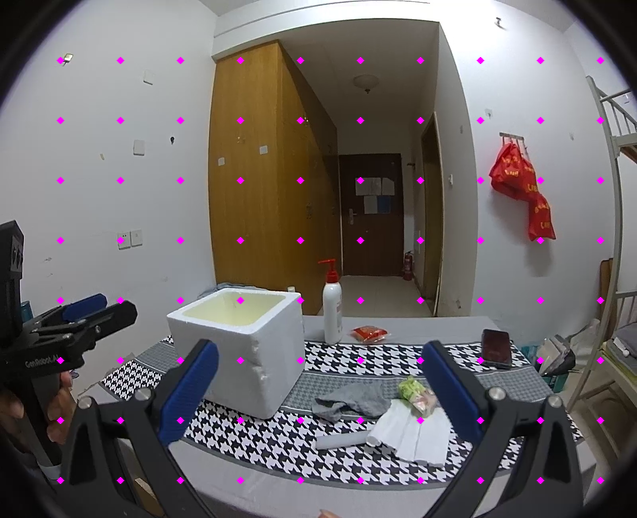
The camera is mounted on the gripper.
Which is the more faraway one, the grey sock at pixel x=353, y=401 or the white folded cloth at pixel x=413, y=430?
grey sock
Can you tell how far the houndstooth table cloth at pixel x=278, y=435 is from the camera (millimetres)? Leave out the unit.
299
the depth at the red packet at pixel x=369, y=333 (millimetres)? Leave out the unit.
564
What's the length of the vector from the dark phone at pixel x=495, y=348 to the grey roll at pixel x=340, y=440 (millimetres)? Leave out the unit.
412
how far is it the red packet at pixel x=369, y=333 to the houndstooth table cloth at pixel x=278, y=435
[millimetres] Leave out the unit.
334
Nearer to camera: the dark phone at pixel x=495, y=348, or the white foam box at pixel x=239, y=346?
white foam box
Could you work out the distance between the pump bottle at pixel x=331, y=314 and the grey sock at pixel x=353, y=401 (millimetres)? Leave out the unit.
229
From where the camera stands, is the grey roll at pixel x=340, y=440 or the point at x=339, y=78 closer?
grey roll at pixel x=340, y=440
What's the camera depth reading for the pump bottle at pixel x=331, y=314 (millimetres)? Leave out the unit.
550
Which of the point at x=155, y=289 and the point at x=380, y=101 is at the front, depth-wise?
point at x=155, y=289
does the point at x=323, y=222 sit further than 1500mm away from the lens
Yep.
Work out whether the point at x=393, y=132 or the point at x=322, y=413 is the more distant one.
point at x=393, y=132
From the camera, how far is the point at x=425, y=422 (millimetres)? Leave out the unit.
293
